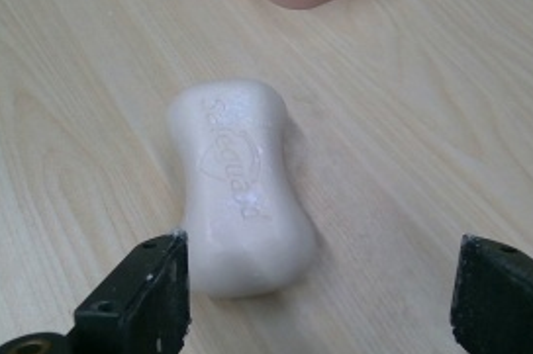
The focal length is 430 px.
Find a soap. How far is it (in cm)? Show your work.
Position in the image: (243, 200)
Edge pixels: (186, 195), (289, 181)
Apparent size = sqrt((289 - 186)^2 + (195 - 181)^2) = 104 px
Actual size ≈ 3.9 cm
Depth = focal length * actual size / apparent size = 430 * 3.9 / 104 = 16.1 cm
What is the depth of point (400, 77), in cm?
21.7
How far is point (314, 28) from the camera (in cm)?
22.6
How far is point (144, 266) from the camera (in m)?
0.081
